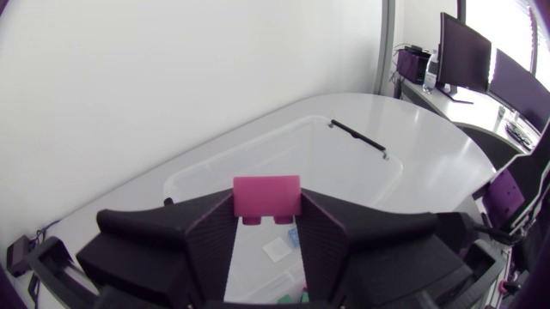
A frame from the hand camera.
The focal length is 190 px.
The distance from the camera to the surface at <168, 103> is 47.9 centimeters.
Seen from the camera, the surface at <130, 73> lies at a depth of 37.4 centimeters.
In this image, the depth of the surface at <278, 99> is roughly 74.2 centimeters.
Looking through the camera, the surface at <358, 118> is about 66.4 centimeters away.
